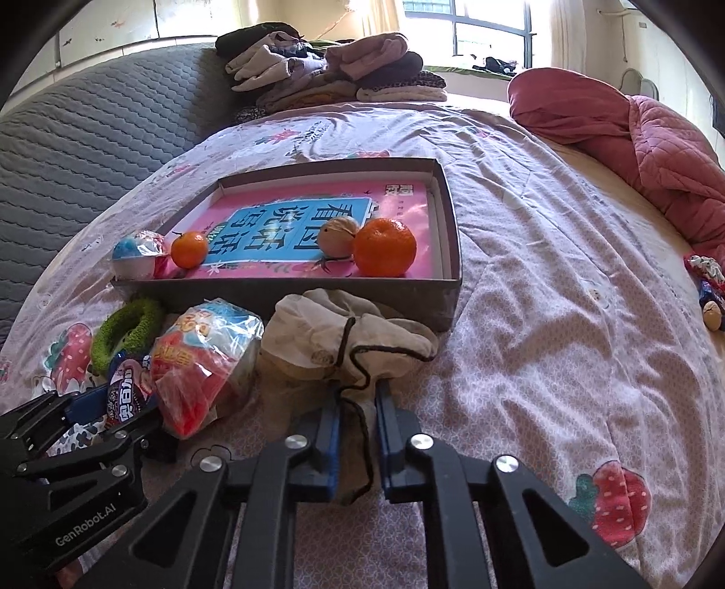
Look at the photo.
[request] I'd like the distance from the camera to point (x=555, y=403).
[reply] 113 millimeters
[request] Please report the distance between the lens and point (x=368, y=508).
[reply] 99 millimeters
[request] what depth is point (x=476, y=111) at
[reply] 534 millimeters
